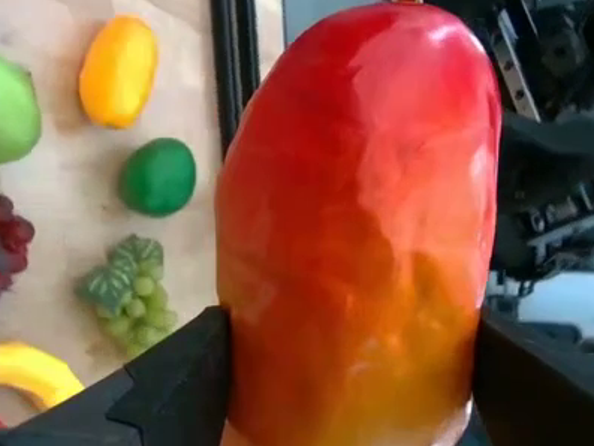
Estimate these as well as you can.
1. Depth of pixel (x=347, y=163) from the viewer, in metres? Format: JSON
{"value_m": 0.086}
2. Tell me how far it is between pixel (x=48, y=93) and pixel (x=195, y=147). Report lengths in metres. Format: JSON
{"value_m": 0.189}
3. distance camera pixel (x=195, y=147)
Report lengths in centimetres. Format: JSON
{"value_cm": 57.1}
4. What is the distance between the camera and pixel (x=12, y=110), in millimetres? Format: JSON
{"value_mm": 312}
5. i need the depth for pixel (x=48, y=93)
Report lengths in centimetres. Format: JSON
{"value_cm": 40.5}
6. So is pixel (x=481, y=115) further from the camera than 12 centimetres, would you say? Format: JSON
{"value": false}
